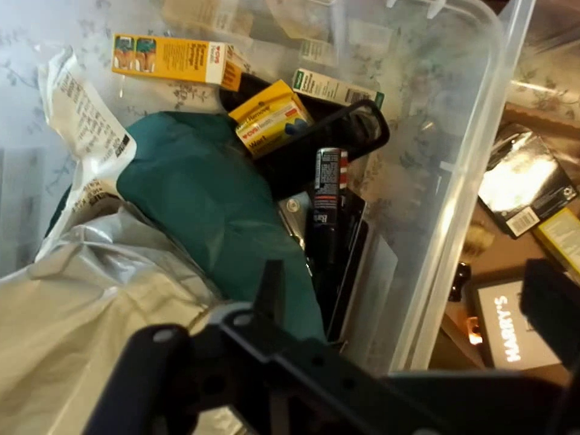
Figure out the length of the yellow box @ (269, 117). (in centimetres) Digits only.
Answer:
8.5
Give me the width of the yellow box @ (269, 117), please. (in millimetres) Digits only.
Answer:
60
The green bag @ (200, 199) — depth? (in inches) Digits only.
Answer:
12.2
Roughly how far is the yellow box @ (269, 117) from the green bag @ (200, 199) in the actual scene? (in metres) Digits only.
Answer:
0.230
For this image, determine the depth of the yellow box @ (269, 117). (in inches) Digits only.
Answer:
20.2
